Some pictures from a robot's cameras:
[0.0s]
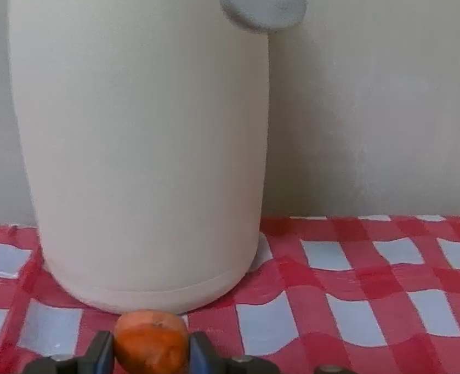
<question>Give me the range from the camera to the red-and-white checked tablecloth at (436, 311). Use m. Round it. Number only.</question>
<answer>0.21</answer>
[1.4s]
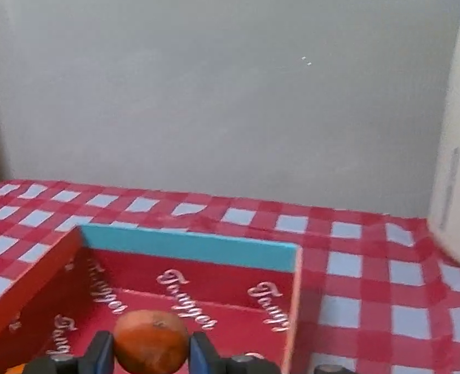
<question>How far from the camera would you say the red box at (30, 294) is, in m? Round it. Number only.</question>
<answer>0.24</answer>
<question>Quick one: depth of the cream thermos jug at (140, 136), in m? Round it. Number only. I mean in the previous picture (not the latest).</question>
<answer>0.16</answer>
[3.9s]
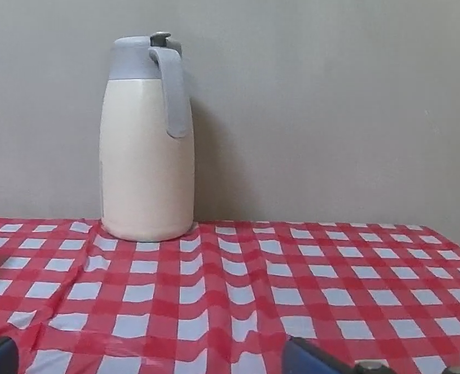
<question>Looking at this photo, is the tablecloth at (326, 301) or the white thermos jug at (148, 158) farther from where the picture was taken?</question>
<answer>white thermos jug</answer>
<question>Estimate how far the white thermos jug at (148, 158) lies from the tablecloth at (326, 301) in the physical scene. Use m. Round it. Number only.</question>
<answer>0.27</answer>
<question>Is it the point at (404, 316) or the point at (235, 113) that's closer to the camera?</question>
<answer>point at (404, 316)</answer>
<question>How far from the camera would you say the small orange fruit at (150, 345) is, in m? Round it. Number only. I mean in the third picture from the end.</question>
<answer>0.13</answer>
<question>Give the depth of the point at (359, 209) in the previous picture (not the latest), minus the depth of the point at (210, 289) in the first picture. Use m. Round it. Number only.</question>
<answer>0.28</answer>
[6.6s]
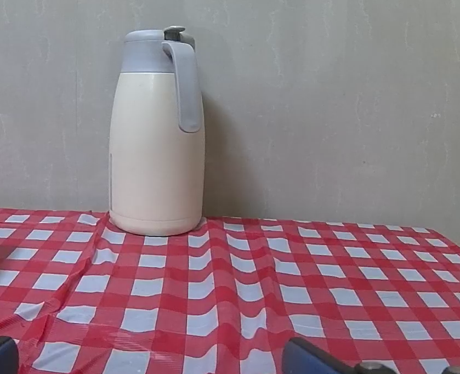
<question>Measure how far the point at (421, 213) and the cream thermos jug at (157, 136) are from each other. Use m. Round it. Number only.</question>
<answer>0.51</answer>
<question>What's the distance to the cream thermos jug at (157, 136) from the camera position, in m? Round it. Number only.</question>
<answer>0.49</answer>
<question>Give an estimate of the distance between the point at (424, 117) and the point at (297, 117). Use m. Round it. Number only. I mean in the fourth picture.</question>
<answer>0.24</answer>
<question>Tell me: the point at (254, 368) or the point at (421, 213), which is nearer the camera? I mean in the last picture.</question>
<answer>point at (254, 368)</answer>
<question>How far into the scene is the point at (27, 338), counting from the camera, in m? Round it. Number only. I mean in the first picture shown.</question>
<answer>0.17</answer>
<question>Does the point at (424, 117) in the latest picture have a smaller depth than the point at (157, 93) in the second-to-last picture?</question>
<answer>no</answer>
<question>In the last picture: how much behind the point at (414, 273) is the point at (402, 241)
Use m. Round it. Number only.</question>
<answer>0.12</answer>
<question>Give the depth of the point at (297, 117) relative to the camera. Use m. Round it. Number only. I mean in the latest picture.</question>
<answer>0.65</answer>
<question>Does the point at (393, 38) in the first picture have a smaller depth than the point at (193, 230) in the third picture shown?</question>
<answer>yes</answer>
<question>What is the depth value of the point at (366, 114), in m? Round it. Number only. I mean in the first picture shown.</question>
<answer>0.32</answer>
